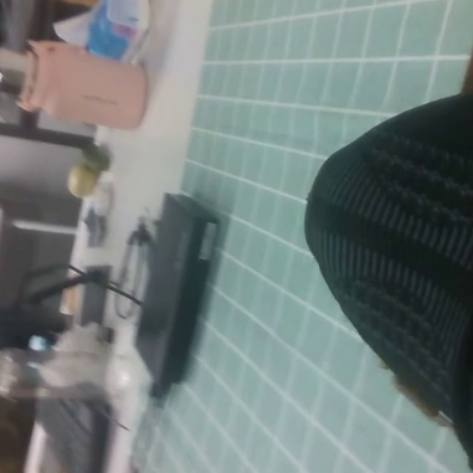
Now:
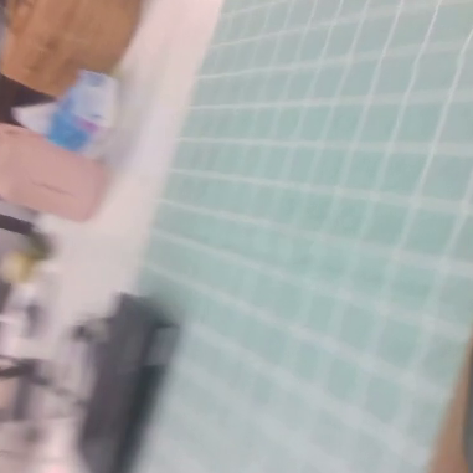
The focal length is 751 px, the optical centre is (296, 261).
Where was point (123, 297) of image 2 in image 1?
[167, 197]
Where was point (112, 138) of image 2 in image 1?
[148, 39]
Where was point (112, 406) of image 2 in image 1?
[169, 302]
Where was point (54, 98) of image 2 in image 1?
[89, 8]
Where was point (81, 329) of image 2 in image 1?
[135, 233]
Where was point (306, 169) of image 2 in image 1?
[328, 43]
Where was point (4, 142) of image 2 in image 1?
[45, 60]
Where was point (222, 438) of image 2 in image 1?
[270, 322]
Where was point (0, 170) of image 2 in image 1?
[44, 84]
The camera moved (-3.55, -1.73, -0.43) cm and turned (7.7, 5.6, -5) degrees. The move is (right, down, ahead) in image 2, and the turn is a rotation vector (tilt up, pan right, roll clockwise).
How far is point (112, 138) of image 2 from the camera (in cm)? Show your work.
In image 1: (148, 39)
Lens distortion: small
Without the rotation = (148, 39) rotated by (-7.7, -5.6, 5) degrees = (92, 126)
Shift in x = 92 - 112 = -20 px
Pixels from centre = 92 - 296 = -204 px
Depth = (focal length * move right - pixels from centre * move ahead) / shift = (751 * (-3.55) - (-204) * (-0.43)) / (-20) = (-2666.05 - 87.72) / (-20) = -2753.77 / (-20) = 137.7 cm
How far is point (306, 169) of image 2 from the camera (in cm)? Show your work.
In image 1: (328, 43)
Lens distortion: small
Without the rotation = (328, 43) rotated by (-7.7, -5.6, 5) degrees = (269, 149)
Shift in x = 269 - 306 = -37 px
Pixels from centre = 269 - 296 = -27 px
Depth = (focal length * move right - pixels from centre * move ahead) / shift = (751 * (-3.55) - (-27) * (-0.43)) / (-37) = (-2666.05 - 11.61) / (-37) = -2677.66 / (-37) = 72.4 cm
